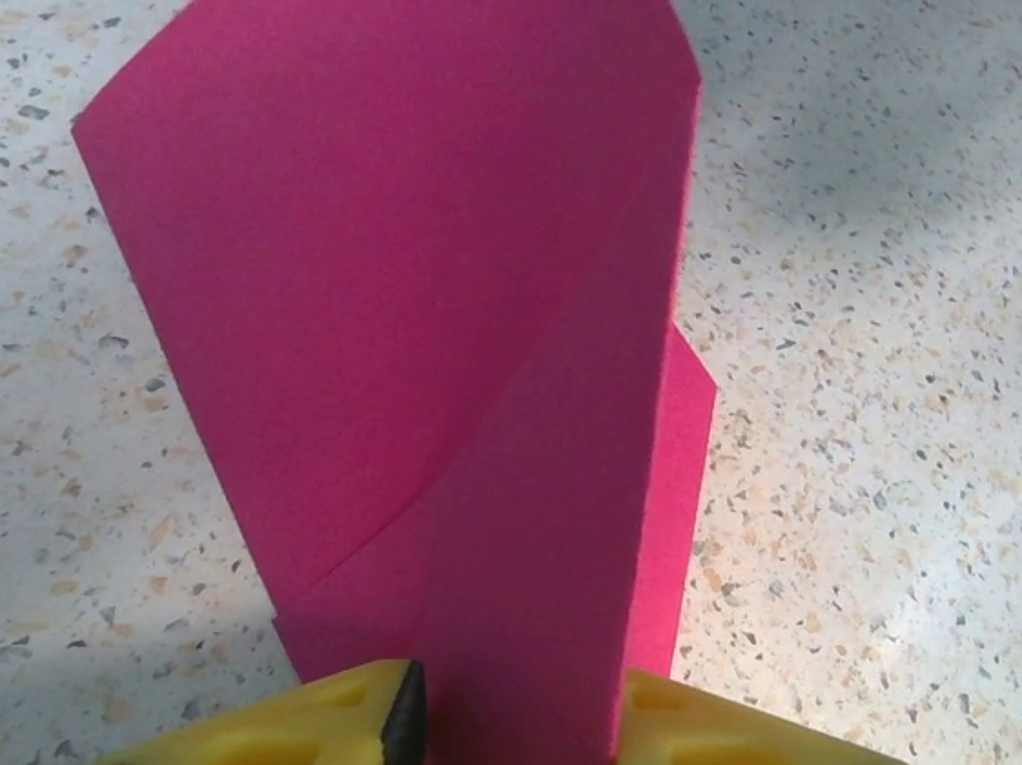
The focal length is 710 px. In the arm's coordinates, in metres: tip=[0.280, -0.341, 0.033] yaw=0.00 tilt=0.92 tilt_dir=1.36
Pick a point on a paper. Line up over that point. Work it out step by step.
Paper: pixel (398, 274)
Spot straight below the gripper: (497, 696)
Offset right in the image ≈ -0.017 m
Offset up in the image ≈ 0.062 m
Image right, in the arm's axes = (cos(yaw), sin(yaw)) = (cos(0.00), sin(0.00)) = (1.000, 0.000)
Image up, in the arm's axes = (-sin(yaw), cos(yaw)) = (0.000, 1.000)
Move = offset right · image right + offset up · image up = -0.017 · (1.000, 0.000) + 0.062 · (0.000, 1.000) = (-0.017, 0.062) m
Target = tip + move = (0.280, -0.341) + (-0.017, 0.062) = (0.263, -0.279) m
Length of the move = √((-0.017)² + 0.062²) = 0.064 m
Lined up already (within 0.02 m)? 0.064 ≥ 0.02, so no
